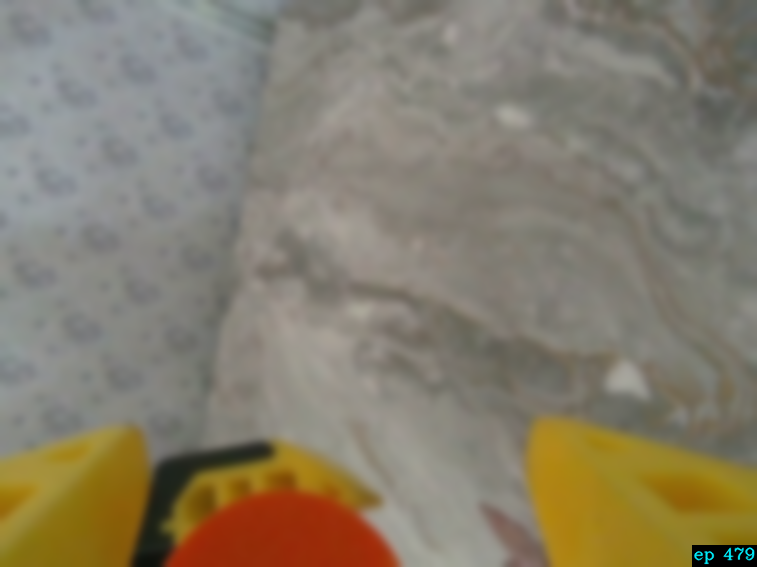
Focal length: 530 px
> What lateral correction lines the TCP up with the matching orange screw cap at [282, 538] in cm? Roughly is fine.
1 centimeter to the left
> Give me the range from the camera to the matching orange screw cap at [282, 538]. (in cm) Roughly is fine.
10 centimeters
